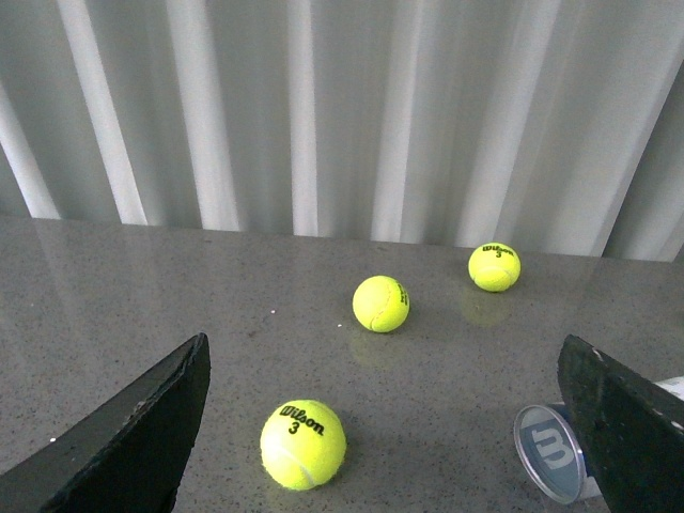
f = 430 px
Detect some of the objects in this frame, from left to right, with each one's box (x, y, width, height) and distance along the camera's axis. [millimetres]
gray curtain: [0, 0, 684, 261], 610 mm
yellow tennis ball: [260, 400, 86, 91], 316 mm
yellow tennis ball: [353, 276, 56, 56], 481 mm
yellow tennis ball: [468, 243, 52, 49], 572 mm

